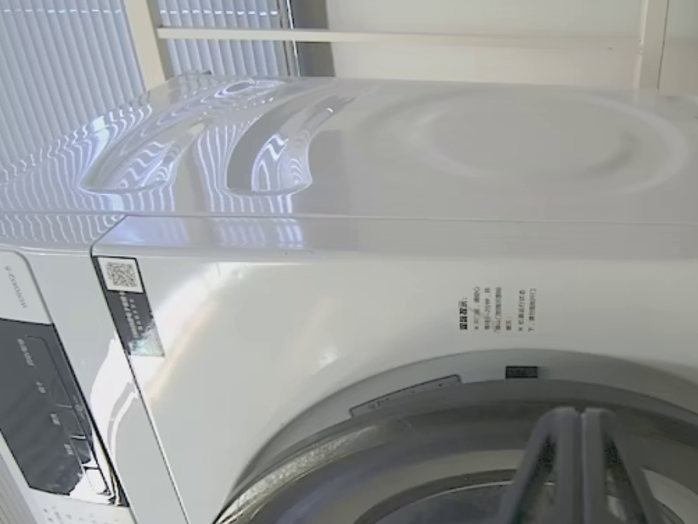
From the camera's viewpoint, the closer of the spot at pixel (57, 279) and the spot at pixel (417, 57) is the spot at pixel (57, 279).
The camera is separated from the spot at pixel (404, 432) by thirty-nine centimetres.
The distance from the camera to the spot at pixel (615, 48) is ninety-nine centimetres.
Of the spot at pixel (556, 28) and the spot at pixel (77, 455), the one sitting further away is the spot at pixel (556, 28).
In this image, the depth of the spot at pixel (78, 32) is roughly one hundred twenty-seven centimetres.
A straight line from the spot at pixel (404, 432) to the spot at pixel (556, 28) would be eighty-three centimetres long.
